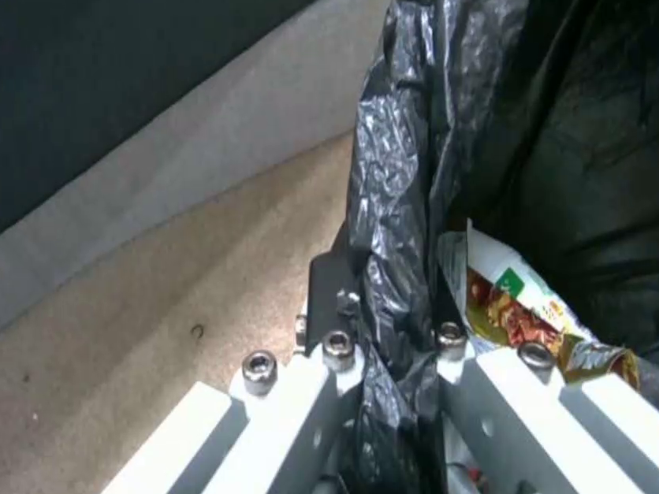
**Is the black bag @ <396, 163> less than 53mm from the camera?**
No.

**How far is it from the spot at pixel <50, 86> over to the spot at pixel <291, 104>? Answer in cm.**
24.4

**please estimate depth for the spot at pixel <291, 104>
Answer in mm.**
438

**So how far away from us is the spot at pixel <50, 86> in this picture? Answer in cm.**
24.1

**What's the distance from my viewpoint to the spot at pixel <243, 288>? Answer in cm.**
47.4

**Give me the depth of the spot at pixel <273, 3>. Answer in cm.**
33.9

